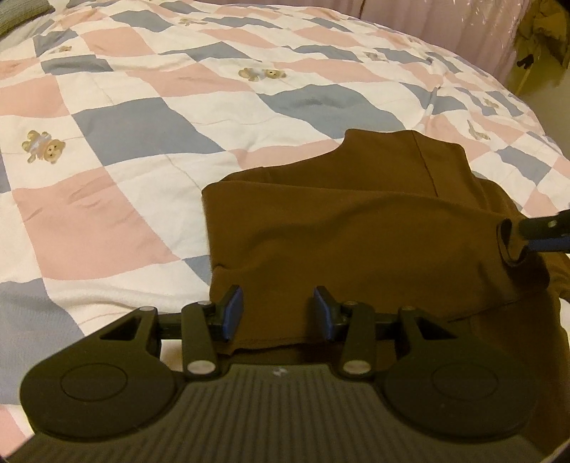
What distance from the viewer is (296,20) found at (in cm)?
59.8

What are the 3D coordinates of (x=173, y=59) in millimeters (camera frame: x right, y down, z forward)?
(-189, -300, 366)

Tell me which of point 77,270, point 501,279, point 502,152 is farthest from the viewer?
point 502,152

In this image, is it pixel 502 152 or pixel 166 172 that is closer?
pixel 166 172

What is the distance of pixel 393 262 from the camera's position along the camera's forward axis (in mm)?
203

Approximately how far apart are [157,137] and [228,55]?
259 millimetres

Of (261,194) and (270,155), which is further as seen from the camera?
(270,155)

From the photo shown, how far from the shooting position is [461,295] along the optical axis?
0.191 metres

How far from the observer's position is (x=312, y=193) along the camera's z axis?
0.748 ft

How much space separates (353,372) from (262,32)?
26.94 inches

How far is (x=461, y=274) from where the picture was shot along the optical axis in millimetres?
198

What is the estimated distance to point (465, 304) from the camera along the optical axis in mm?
188

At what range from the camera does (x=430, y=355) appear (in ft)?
0.197

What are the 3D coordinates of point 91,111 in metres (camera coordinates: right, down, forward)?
(-0.255, -0.162, 0.262)

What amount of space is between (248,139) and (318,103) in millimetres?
133

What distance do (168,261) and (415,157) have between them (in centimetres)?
28.4

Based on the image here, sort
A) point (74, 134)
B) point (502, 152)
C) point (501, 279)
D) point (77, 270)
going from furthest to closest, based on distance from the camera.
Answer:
1. point (502, 152)
2. point (74, 134)
3. point (501, 279)
4. point (77, 270)

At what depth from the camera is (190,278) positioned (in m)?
0.194

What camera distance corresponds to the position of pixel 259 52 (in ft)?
1.423

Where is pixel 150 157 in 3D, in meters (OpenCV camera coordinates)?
(-0.137, -0.077, 0.247)

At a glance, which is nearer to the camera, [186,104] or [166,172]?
[166,172]

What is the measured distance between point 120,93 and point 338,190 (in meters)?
0.330

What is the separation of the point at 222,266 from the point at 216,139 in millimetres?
164
